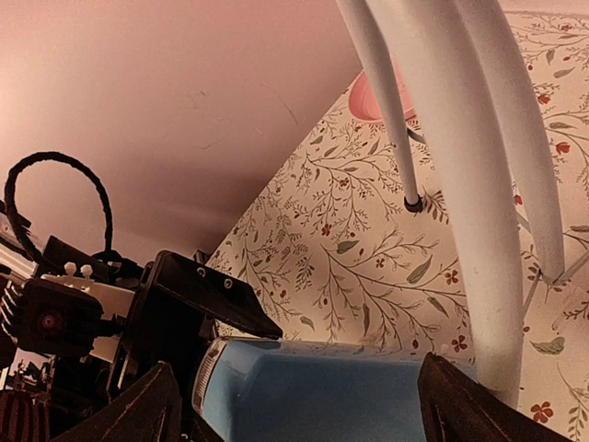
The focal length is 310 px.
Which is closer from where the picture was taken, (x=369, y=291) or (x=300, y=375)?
(x=300, y=375)

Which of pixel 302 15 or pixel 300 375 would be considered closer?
pixel 300 375

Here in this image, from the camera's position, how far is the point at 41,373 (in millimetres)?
2476

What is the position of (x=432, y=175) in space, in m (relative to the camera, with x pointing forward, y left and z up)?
(0.335, -0.156, 0.050)

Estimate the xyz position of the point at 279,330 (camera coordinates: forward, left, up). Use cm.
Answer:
(14.6, 0.8, -5.4)

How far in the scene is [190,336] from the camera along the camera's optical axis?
7.09 inches

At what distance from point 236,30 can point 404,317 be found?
56.7cm

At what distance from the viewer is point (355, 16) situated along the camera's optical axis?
9.7 centimetres

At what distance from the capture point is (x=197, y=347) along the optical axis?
181 mm

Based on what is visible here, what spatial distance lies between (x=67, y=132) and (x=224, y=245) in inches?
15.81

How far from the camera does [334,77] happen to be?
64.3 centimetres

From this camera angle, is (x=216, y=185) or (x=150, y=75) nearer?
(x=150, y=75)

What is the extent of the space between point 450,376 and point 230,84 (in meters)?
0.615

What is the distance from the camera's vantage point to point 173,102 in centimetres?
55.1

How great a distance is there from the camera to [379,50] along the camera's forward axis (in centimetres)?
11.4

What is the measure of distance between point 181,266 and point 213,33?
0.527 metres

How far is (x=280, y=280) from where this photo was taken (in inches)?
17.28

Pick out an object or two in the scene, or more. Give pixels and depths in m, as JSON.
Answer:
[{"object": "tripod legs", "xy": [460, 185], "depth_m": 0.047}]
